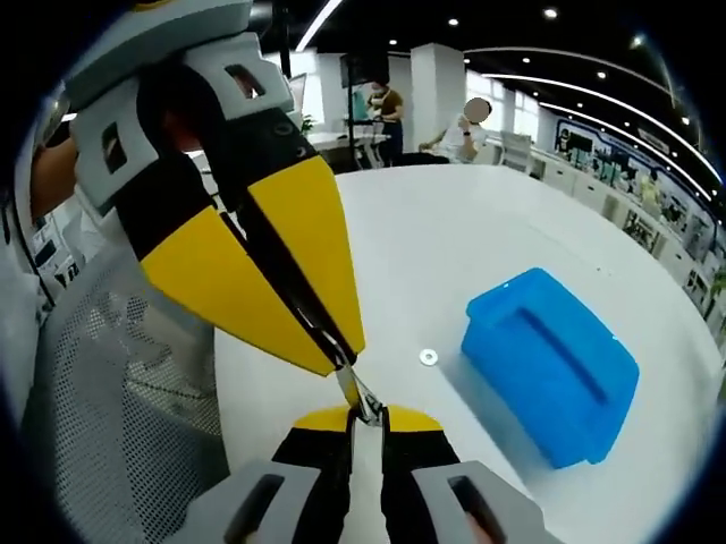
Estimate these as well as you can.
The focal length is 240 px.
**What's the distance to the surface at (554, 204) from the camera position in mm?**
535 mm

**What's the distance to the blue container at (551, 370) from the camera position in mm?**
171 mm

**What's the distance to the surface at (304, 160) from the camera position in mm?**
47 mm

**What's the distance to the surface at (517, 215) from the camera position in mm?**
439 mm

